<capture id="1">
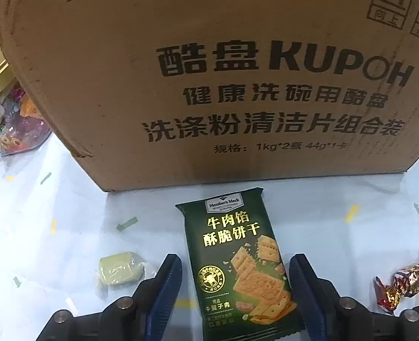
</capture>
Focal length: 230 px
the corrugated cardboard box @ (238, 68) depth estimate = 77 millimeters
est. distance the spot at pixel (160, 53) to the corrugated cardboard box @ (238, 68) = 28 millimeters
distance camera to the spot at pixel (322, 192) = 135 millimeters
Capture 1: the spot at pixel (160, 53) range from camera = 71 millimeters
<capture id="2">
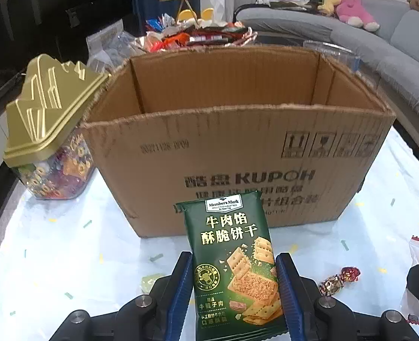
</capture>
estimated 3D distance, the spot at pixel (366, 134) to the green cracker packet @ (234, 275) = 137 millimeters
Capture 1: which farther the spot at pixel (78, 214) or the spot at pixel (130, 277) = The spot at pixel (78, 214)
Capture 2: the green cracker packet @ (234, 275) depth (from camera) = 105 millimeters
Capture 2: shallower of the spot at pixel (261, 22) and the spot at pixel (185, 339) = The spot at pixel (185, 339)
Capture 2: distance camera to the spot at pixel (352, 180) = 181 millimeters
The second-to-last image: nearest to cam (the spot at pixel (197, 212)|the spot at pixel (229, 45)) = The spot at pixel (229, 45)
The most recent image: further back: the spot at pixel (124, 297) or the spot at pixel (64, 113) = The spot at pixel (64, 113)
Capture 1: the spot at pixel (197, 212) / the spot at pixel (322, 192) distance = 81 millimeters
